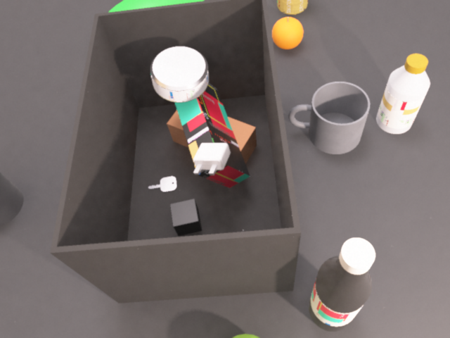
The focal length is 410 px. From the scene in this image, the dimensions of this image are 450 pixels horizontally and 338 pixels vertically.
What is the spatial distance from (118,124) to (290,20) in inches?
15.71

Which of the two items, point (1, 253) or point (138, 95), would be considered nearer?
point (1, 253)

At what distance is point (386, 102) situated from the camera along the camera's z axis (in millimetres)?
676

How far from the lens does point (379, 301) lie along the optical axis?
577 mm

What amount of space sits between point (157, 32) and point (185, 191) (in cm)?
26.2

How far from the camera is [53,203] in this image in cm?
71.8

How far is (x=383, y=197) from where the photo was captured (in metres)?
0.66

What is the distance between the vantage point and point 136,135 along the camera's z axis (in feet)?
2.53

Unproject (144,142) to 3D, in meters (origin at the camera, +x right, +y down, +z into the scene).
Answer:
(-0.149, -0.049, 0.761)

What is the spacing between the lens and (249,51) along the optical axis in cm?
69.5

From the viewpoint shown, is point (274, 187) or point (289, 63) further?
point (289, 63)

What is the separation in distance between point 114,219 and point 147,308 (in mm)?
141

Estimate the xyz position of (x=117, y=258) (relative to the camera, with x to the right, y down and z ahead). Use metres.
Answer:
(-0.118, 0.097, 0.449)

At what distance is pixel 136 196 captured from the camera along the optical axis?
0.70 metres

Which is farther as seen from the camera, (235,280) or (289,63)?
(289,63)

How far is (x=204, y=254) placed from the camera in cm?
45.1

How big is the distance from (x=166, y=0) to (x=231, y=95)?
339 millimetres

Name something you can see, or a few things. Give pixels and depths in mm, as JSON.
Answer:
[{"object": "plug", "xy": [211, 157], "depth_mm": 542}]
